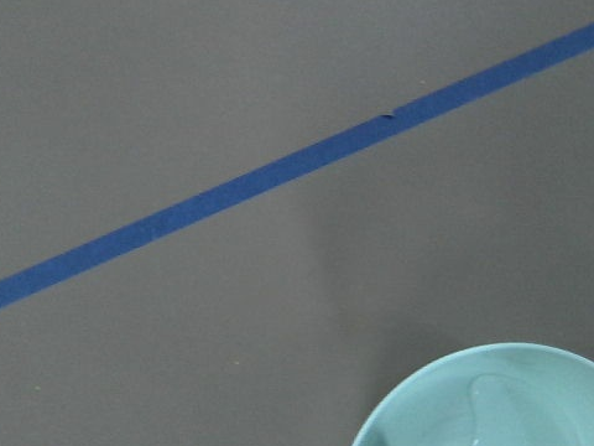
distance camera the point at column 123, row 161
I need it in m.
0.239 meters.
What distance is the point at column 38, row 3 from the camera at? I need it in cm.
24.5 centimeters.
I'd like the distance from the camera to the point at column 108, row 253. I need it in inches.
9.2 inches.
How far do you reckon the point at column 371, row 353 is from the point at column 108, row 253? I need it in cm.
11.4 centimeters.
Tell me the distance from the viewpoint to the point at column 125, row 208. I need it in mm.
236 millimeters.
